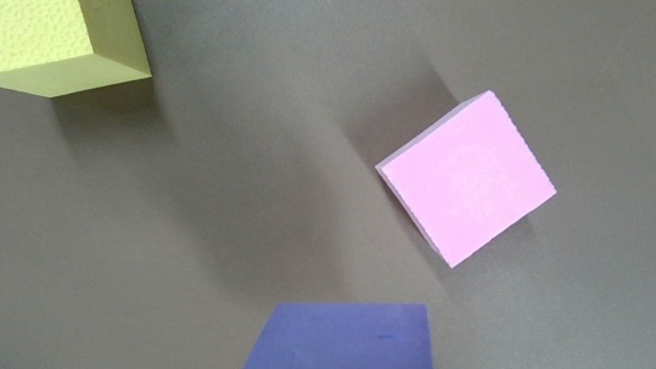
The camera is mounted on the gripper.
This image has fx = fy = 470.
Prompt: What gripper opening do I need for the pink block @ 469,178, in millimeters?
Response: Approximately 64 mm

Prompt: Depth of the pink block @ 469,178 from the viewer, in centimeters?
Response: Approximately 22.4 cm

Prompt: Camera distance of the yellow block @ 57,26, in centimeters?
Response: Approximately 20.5 cm

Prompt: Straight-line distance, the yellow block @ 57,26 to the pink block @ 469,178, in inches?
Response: Approximately 7.7 in

